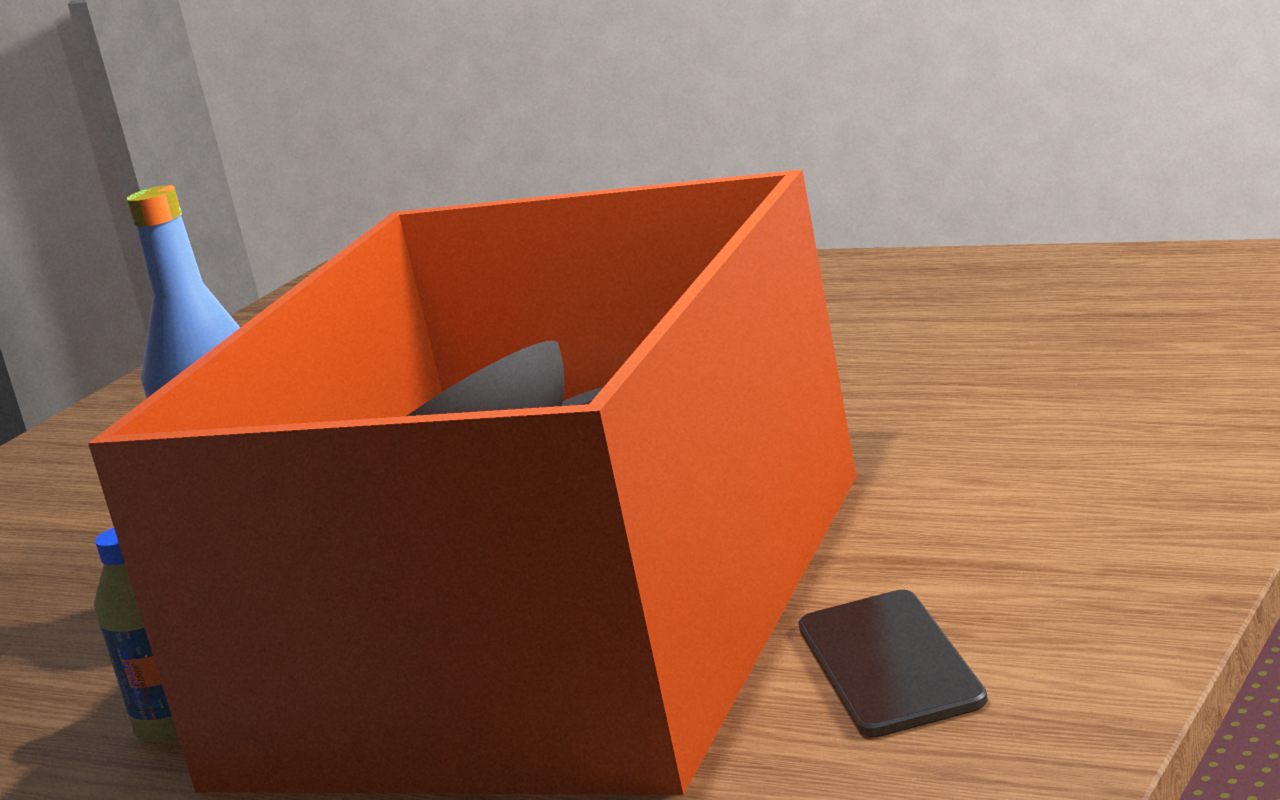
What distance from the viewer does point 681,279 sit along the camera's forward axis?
1461mm

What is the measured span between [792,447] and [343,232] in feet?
8.724

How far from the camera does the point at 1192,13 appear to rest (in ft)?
11.041

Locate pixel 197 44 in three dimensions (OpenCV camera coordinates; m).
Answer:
(-0.784, -0.630, 3.851)

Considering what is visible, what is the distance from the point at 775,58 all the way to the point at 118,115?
112.4 cm

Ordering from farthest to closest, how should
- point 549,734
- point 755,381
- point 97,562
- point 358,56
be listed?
point 358,56 → point 97,562 → point 755,381 → point 549,734

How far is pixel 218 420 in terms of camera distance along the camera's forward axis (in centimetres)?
128.0

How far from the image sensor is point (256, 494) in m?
1.153

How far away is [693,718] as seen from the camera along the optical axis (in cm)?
116.2

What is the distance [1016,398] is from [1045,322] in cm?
15.4

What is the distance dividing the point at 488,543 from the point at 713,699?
0.548 feet

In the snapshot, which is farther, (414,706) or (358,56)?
(358,56)

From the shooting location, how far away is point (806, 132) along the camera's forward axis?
11.840ft

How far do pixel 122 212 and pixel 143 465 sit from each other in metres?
2.966

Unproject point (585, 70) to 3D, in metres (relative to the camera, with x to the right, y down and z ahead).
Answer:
(-0.092, -0.557, 3.672)

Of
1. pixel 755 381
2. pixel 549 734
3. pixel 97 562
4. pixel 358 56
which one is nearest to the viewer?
pixel 549 734

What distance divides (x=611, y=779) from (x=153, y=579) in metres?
0.277

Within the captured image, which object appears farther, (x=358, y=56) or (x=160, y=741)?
(x=358, y=56)

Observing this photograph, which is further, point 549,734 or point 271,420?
point 271,420

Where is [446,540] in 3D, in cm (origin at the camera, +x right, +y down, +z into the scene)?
(-10.0, 7.3, 112.5)

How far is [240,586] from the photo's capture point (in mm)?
1180

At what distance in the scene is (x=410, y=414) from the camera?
1.228 m

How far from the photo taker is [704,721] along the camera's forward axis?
1178 millimetres
